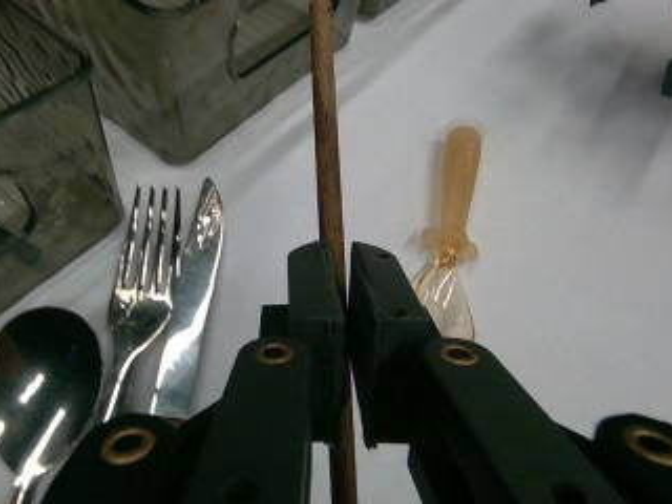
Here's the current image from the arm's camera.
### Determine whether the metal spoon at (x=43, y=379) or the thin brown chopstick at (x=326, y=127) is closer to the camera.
the thin brown chopstick

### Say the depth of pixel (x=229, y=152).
22.0 cm

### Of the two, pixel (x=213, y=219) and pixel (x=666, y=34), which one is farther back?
pixel (x=666, y=34)

